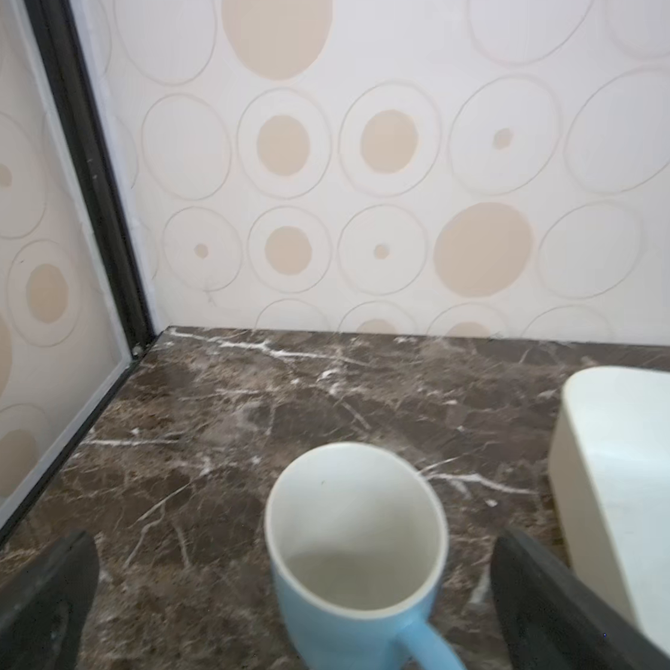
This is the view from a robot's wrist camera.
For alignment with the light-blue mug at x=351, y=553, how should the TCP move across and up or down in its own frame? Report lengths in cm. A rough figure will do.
Go 4 cm to the right and 14 cm down.
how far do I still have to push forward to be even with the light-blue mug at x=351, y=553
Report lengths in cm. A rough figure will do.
I'd say 10 cm.
